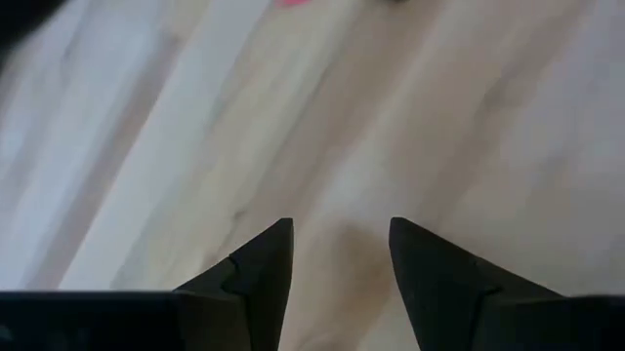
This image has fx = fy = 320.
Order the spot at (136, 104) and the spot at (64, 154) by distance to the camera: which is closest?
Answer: spot at (136, 104)
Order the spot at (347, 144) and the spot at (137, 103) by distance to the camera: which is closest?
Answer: spot at (347, 144)
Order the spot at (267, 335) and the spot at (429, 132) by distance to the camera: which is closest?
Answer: spot at (267, 335)
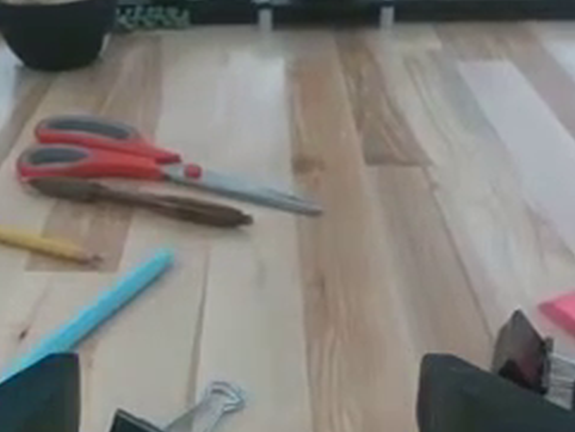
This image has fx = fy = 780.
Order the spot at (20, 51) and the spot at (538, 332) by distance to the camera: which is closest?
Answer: spot at (538, 332)
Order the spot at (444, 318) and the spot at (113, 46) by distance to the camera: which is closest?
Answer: spot at (444, 318)
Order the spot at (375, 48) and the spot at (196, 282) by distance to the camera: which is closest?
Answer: spot at (196, 282)
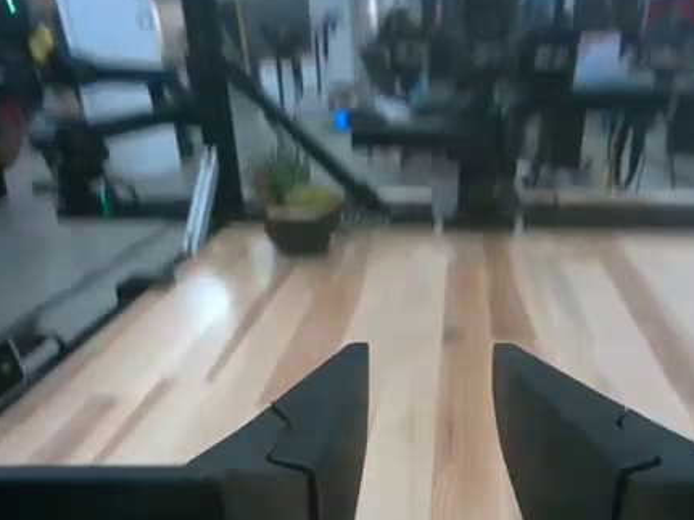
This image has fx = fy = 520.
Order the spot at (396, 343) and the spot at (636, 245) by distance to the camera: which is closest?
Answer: spot at (396, 343)
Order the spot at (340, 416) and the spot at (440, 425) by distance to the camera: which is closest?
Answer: spot at (340, 416)
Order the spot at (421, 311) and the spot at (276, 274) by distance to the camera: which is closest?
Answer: spot at (421, 311)
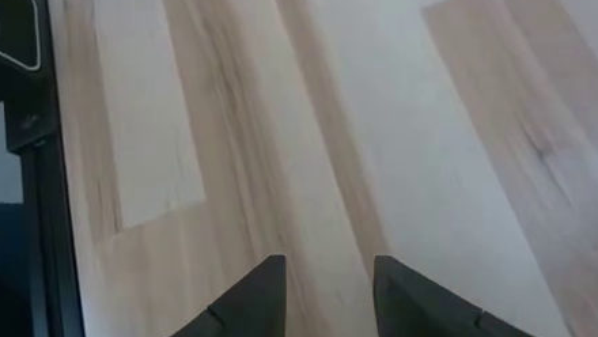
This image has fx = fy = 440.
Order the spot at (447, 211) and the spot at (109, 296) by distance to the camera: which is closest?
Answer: spot at (447, 211)
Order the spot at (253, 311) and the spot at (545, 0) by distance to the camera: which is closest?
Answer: spot at (253, 311)
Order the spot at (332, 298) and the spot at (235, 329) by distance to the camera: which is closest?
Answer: spot at (235, 329)
